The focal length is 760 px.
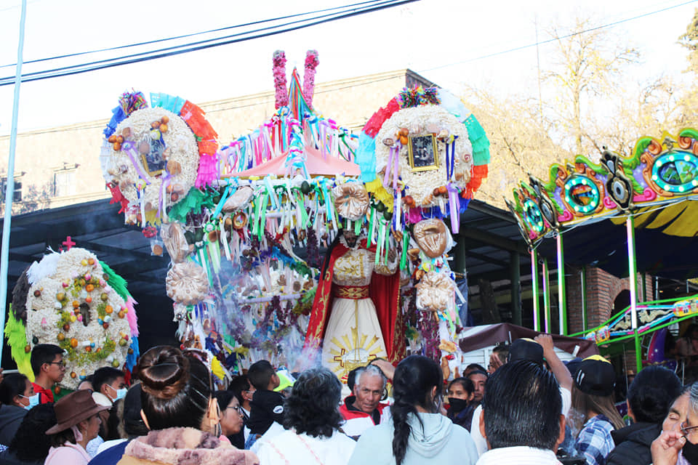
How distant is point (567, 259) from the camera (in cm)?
1255

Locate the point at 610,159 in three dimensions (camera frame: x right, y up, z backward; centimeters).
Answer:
(306, 85, -888)

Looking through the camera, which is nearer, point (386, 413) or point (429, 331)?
point (386, 413)

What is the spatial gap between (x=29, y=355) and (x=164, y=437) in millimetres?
5664

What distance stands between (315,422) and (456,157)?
153 inches

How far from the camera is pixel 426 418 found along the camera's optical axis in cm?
316

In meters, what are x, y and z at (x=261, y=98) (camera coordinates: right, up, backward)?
(-2.52, 3.85, -21.81)

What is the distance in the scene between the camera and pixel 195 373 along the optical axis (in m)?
2.52

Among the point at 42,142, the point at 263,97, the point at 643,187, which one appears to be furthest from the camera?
the point at 42,142

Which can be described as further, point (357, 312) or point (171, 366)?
point (357, 312)

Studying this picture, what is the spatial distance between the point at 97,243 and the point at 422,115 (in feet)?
22.3

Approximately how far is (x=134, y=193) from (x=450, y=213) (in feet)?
9.70

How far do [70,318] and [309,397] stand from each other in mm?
4770

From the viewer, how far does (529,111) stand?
68.8 feet

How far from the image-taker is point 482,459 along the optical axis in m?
2.29

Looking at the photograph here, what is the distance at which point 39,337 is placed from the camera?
288 inches

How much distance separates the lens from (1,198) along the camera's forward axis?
26.3 metres

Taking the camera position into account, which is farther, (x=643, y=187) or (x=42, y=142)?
(x=42, y=142)

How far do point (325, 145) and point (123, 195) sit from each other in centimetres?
220

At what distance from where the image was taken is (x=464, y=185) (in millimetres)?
6781

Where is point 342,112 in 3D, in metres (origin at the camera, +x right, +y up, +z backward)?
(-0.18, 3.19, -20.22)

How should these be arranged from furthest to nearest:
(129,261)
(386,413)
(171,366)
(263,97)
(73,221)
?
(263,97) → (129,261) → (73,221) → (386,413) → (171,366)

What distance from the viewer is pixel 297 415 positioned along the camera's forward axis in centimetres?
331
